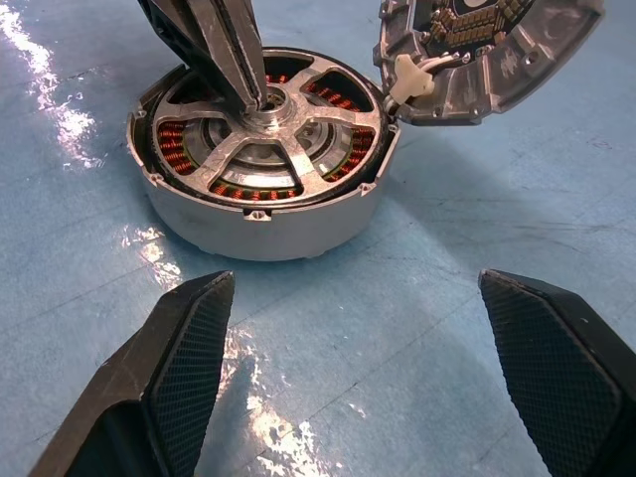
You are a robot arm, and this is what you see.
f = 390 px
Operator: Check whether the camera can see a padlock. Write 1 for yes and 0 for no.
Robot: 0
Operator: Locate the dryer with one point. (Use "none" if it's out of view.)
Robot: none
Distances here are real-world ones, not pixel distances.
Operator: Any idea how far the spot at [59, 320] is from the spot at [511, 349]? A rough figure will do. Spell it out.
Robot: Thirteen centimetres.
Operator: Where in the image can you see the spoked rotor? (Use "none" if it's out of view.)
Robot: [328, 120]
Operator: Tell me how far into the scene the spot at [409, 74] sits, measured from the camera. A rough figure will do. Spell it out.
Robot: Fourteen centimetres.
